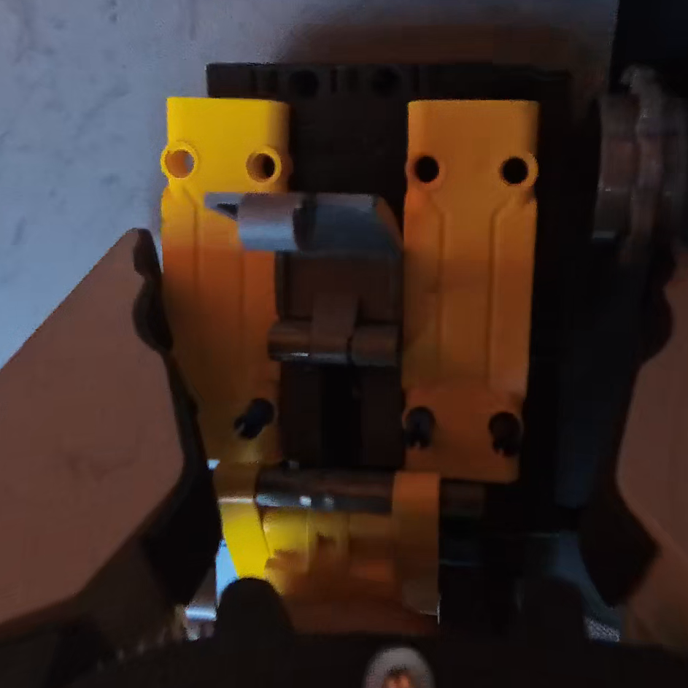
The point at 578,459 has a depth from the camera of 15.7 cm.
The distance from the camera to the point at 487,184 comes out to 10.0 cm.
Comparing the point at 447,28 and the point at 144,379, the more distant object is the point at 447,28.
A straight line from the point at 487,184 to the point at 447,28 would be 5.1 cm long.
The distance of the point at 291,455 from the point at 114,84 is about 10.0 cm.
